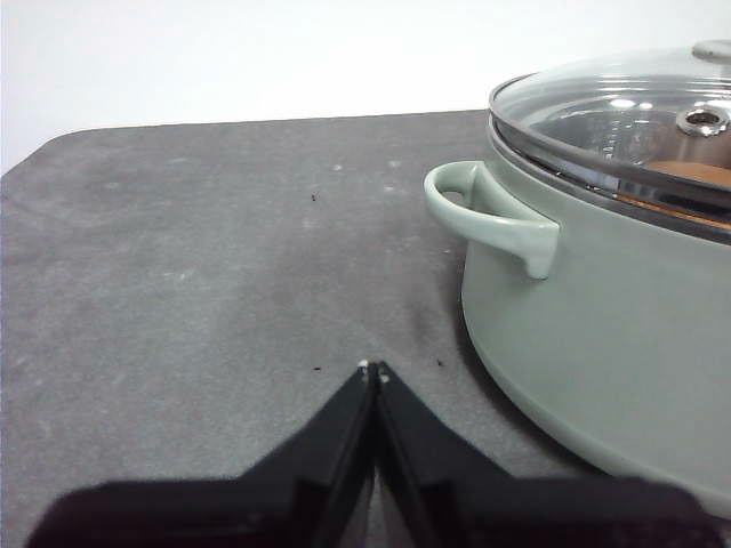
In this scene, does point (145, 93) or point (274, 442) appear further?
point (145, 93)

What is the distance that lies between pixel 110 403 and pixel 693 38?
2.907 ft

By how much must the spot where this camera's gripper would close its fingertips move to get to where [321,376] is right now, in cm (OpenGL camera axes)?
(-3.1, -3.3, -17.0)

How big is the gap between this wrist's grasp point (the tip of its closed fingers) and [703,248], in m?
0.112

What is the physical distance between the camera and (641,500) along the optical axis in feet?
0.176

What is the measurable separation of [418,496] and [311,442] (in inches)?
0.94

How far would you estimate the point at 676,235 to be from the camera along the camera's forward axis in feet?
0.544

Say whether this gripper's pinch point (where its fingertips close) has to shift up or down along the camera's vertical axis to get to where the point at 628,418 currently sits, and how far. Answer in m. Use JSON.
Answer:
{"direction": "down", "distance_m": 0.029}

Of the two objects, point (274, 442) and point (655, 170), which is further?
point (274, 442)

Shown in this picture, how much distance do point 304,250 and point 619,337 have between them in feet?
0.920

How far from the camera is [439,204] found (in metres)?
0.212

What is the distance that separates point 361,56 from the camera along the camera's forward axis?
71.6cm

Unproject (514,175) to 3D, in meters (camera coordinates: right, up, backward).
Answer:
(0.058, 0.041, -0.216)

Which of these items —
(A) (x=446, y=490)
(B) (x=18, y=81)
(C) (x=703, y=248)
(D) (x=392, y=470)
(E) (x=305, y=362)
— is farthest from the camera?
(B) (x=18, y=81)

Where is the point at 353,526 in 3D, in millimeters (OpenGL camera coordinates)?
(-4, -46, -95)

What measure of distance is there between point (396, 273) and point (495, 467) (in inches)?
12.30

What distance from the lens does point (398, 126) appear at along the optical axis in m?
0.699

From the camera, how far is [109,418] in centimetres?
28.0

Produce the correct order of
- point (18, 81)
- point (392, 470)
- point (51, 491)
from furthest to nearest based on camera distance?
point (18, 81) → point (51, 491) → point (392, 470)

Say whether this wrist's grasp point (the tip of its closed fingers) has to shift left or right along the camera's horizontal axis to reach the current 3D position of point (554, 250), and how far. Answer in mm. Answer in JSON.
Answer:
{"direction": "right", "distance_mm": 70}

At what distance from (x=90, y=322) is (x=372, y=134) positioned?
16.98 inches

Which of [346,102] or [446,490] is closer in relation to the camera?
[446,490]

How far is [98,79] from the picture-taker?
69.3 cm

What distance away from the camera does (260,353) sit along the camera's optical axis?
0.320 meters

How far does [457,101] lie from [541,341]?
0.618 m

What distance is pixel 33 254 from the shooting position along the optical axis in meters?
0.432

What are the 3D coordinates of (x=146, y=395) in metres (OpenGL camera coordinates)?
(-0.128, -0.068, -0.293)
